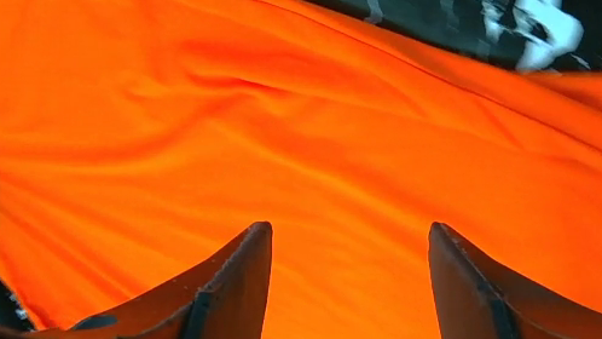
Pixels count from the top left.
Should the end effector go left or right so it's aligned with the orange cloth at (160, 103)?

left

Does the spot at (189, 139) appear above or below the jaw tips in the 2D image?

above

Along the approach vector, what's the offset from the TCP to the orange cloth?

0.163 m

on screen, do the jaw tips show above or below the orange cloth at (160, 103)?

below

